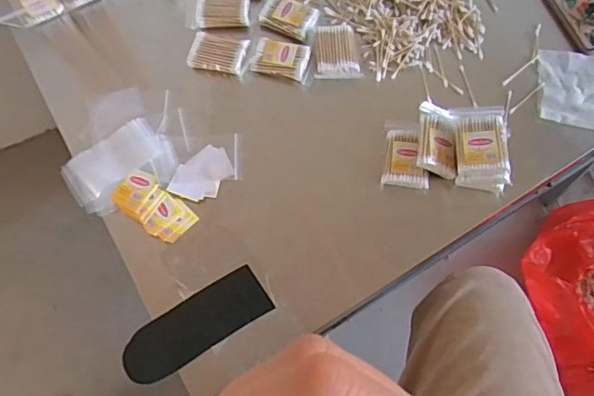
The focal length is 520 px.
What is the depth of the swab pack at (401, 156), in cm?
65.1
